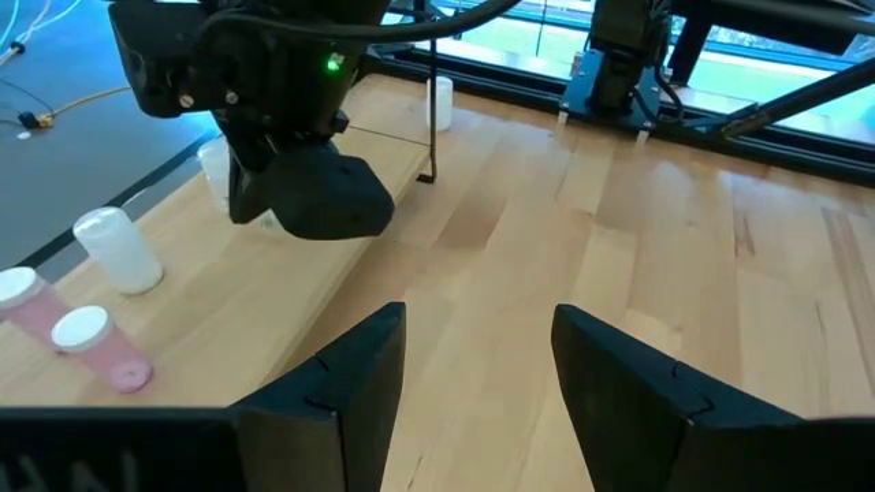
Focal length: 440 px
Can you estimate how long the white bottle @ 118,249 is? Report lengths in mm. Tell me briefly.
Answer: 66 mm or so.
